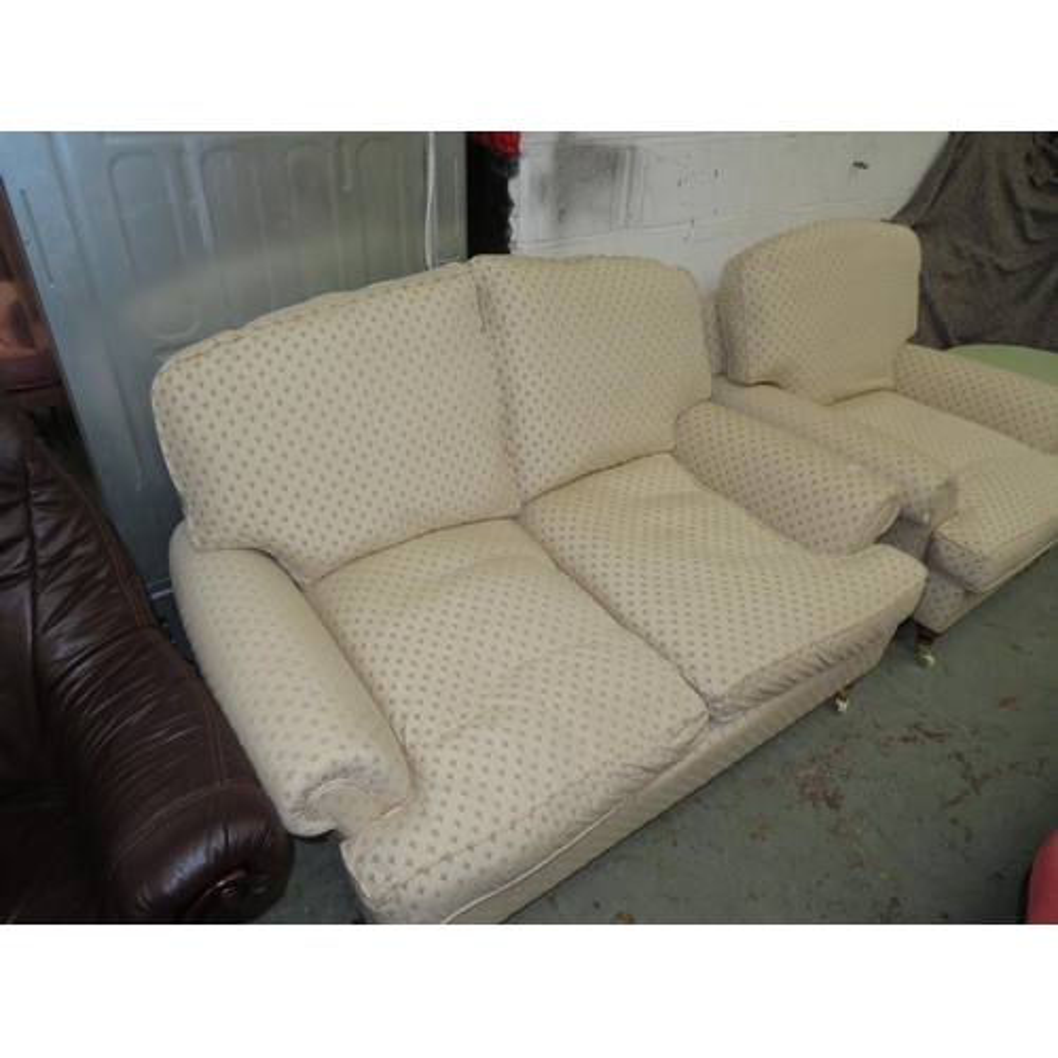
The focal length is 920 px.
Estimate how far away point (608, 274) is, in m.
1.868
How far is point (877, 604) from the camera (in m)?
1.710
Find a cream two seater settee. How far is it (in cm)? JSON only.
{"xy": [502, 570], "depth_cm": 167.0}
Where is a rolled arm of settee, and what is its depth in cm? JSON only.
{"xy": [288, 690], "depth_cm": 132.1}
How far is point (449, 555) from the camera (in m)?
1.700
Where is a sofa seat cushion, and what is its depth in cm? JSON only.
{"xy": [716, 582], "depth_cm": 169.2}
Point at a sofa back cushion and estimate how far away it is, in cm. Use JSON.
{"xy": [339, 426], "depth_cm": 156.0}
